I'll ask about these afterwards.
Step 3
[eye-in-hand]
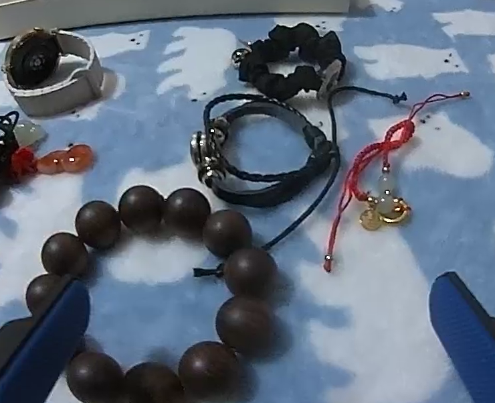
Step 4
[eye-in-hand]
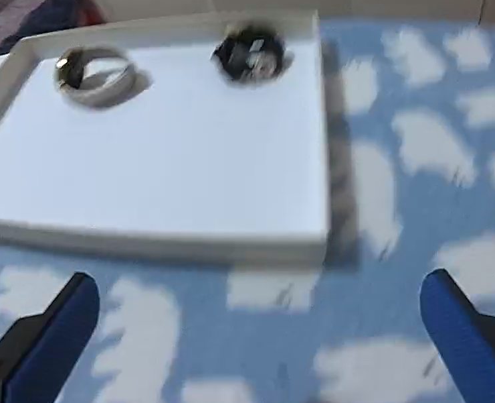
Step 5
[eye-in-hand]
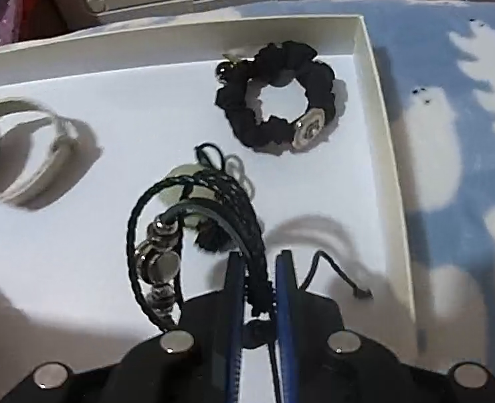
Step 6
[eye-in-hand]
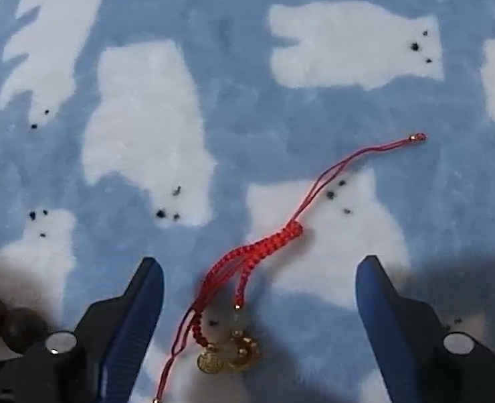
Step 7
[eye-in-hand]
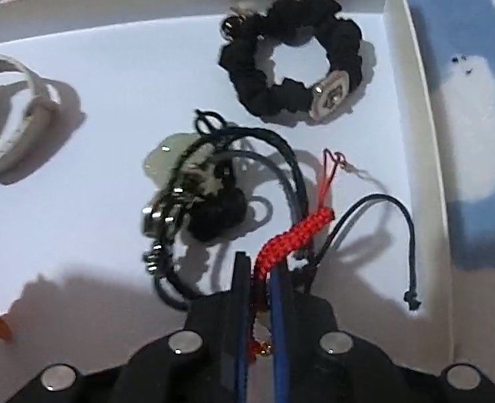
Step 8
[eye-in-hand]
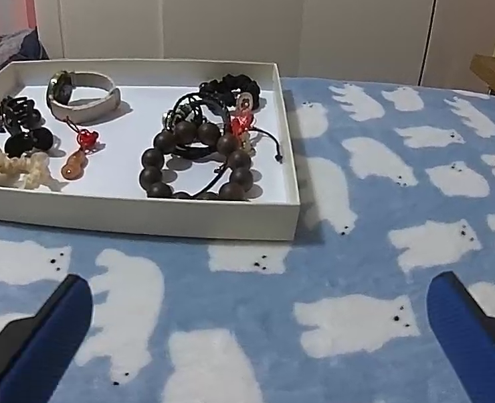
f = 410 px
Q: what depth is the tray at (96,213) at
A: It's about 0.265 m away.
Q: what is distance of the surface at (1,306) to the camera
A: Its depth is about 0.220 m.
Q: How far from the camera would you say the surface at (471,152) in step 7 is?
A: Roughly 0.163 m from the viewpoint.
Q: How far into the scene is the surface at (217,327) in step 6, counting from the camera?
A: Estimated at 0.144 m.
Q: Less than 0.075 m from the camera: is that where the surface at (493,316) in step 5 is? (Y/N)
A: N
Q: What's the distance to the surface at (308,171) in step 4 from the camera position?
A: That's 0.286 m.
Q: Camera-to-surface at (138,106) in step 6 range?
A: About 0.157 m.
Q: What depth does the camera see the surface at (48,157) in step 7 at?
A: The surface at (48,157) in step 7 sits about 0.185 m away.
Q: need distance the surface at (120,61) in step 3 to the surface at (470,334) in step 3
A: About 0.259 m.
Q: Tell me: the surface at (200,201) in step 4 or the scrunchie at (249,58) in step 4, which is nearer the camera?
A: I'd say the surface at (200,201) in step 4.
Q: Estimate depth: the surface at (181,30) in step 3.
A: Looks like 0.284 m.
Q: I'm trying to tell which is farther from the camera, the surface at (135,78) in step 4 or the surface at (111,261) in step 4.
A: The surface at (135,78) in step 4.
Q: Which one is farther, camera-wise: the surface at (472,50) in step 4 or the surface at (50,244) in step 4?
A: The surface at (472,50) in step 4.
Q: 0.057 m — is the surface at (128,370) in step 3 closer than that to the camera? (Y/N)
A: N
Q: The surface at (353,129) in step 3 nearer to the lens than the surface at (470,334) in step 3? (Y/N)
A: N
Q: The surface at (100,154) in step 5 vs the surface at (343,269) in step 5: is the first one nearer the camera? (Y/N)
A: N
